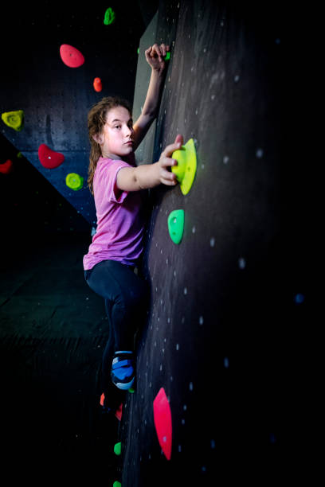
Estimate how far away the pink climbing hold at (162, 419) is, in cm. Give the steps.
Endpoints: (162, 387), (167, 460)
Physical size ≈ 16.4 cm
Size in pixels = √((167 - 162)² + (460 - 387)²) = 73 px
Focal length ≈ 250 px
Distance from the camera = focal length × physical size / size in pixels = 250 × 16.4 / 73 = 56.2 cm
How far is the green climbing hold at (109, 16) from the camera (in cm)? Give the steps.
Endpoints: (110, 7), (108, 25)
Physical size ≈ 20.4 cm
Size in pixels = √((110 - 108)² + (25 - 7)²) = 18 px
Distance from the camera = focal length × physical size / size in pixels = 250 × 20.4 / 18 = 283.3 cm
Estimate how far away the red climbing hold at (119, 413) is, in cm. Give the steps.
Endpoints: (121, 403), (118, 420)
Physical size ≈ 9.0 cm
Size in pixels = √((121 - 118)² + (420 - 403)²) = 17 px
Distance from the camera = focal length × physical size / size in pixels = 250 × 9.0 / 17 = 132.4 cm
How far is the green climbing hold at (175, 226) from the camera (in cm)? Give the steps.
Endpoints: (177, 209), (175, 244)
Physical size ≈ 8.0 cm
Size in pixels = √((177 - 175)² + (244 - 209)²) = 35 px
Distance from the camera = focal length × physical size / size in pixels = 250 × 8.0 / 35 = 57.1 cm
